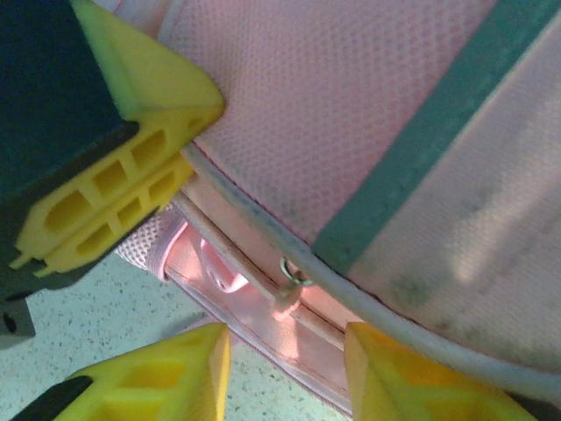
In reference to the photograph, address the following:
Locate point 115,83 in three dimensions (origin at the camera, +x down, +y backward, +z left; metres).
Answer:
(-0.026, -0.068, 0.033)

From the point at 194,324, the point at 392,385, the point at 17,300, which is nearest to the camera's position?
the point at 392,385

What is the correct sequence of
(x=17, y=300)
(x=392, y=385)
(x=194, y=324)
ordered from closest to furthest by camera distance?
(x=392, y=385)
(x=17, y=300)
(x=194, y=324)

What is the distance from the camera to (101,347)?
0.246m

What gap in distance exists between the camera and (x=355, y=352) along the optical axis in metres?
0.081

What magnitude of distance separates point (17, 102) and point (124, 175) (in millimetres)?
23

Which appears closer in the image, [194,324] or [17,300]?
[17,300]

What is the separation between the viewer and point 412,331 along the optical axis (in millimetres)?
64

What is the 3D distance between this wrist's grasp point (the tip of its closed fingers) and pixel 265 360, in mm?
120

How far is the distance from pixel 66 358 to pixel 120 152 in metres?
0.257

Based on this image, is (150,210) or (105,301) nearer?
(150,210)

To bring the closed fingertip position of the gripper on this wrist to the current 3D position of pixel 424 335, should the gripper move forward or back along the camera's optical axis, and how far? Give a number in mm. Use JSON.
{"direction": "back", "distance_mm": 30}

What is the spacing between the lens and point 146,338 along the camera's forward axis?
0.764ft

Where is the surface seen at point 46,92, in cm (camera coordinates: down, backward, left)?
(-2.3, -6.3, 4.4)

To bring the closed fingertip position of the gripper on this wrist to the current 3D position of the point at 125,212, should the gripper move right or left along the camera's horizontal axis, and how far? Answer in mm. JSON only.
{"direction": "left", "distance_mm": 44}

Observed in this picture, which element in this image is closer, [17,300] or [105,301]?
[17,300]

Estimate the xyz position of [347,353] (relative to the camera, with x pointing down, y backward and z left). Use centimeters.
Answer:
(3.6, -9.0, -1.7)

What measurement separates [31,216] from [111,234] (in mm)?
32

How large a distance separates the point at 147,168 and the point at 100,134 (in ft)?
0.064

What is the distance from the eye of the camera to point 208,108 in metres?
0.083

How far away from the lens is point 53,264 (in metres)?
0.080

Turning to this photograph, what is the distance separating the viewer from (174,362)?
7.1 cm

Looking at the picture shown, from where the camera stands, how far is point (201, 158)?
0.087 meters

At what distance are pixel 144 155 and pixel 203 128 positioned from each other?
0.017 metres

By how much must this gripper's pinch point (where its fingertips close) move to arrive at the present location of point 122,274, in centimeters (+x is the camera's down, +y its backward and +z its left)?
(0.9, -15.7, 11.8)

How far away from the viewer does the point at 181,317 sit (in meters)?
0.226
